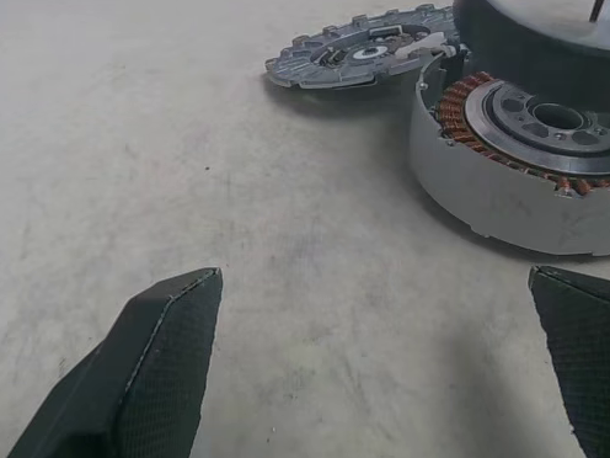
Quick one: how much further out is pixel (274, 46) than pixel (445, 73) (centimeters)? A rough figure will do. approx. 7 cm
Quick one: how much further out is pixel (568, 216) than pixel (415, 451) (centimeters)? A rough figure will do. approx. 2 cm
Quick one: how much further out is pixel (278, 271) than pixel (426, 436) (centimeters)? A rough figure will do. approx. 3 cm
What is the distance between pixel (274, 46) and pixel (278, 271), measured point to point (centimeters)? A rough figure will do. approx. 15 cm
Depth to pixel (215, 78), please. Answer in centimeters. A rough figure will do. approx. 22 cm
